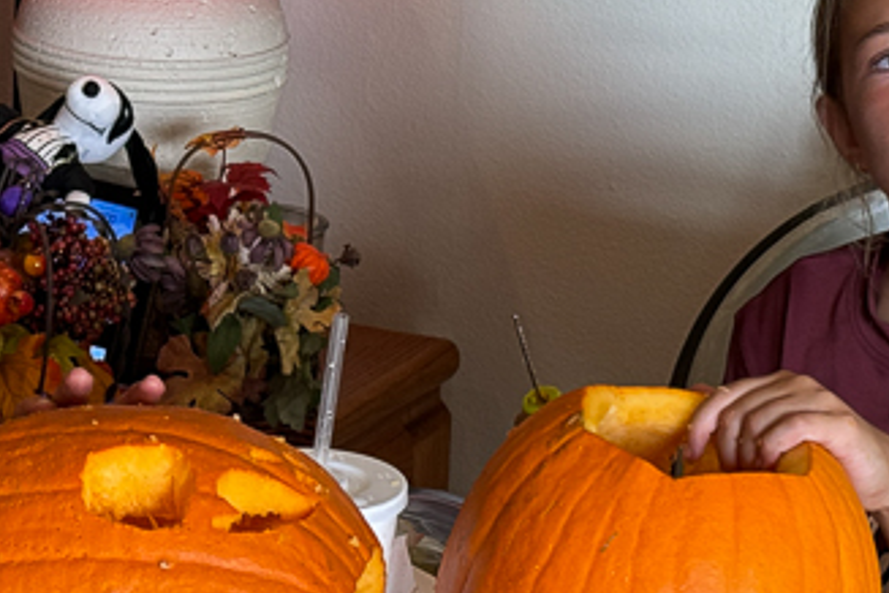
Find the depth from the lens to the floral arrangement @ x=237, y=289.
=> 2.11m
